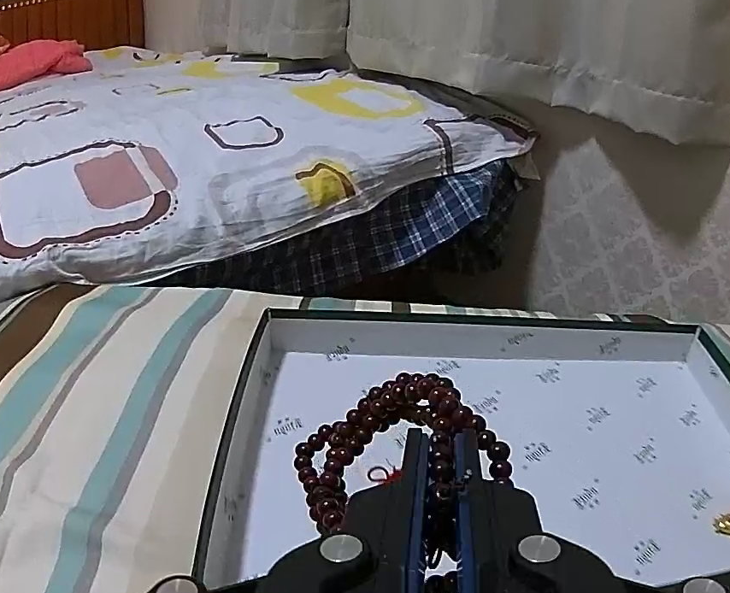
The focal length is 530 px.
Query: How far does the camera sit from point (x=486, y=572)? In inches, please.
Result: 2.7
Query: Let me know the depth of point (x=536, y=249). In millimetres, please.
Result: 1056
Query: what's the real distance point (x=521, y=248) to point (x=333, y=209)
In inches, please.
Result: 20.5
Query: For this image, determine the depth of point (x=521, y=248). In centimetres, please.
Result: 108.6
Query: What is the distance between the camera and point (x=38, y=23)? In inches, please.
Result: 71.6
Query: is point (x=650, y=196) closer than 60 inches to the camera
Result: yep
